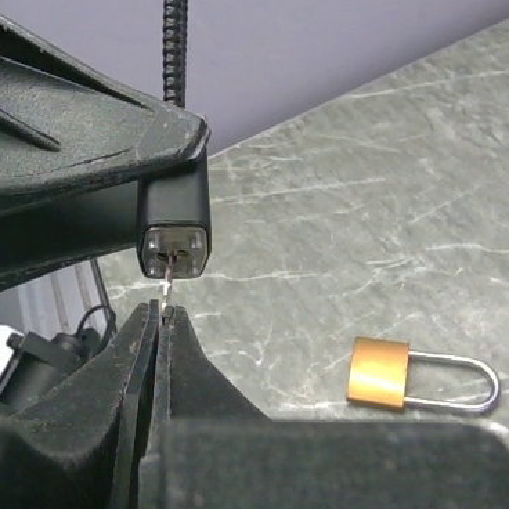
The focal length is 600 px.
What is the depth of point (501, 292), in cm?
51.6
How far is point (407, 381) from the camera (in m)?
0.50
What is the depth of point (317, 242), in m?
0.60
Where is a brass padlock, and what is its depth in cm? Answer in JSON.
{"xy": [378, 376], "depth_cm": 48.9}
